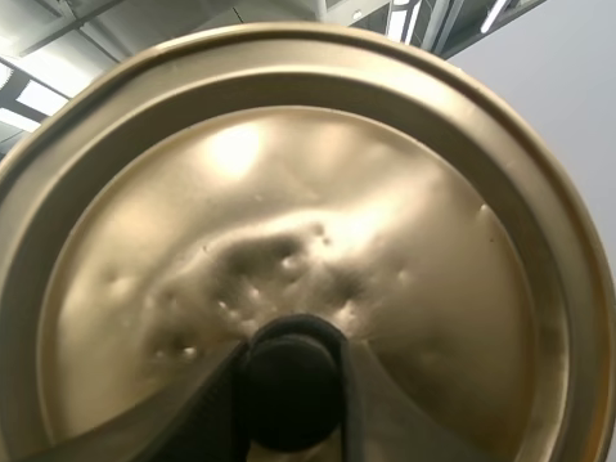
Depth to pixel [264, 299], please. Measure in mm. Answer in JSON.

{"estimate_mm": 133}

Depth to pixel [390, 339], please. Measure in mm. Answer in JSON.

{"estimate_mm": 134}

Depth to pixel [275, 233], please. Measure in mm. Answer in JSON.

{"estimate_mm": 133}

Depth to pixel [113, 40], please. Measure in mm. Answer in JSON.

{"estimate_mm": 2843}

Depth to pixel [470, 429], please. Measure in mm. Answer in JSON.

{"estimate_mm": 134}

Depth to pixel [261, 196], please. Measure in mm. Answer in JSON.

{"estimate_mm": 134}

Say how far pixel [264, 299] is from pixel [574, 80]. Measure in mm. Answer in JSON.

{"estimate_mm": 589}

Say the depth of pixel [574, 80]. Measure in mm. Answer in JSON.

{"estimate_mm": 577}

